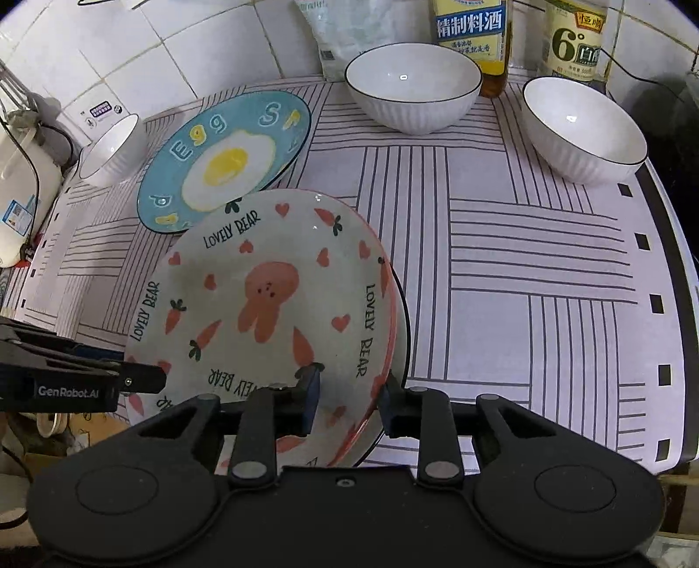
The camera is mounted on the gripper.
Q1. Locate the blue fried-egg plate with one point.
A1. (228, 161)

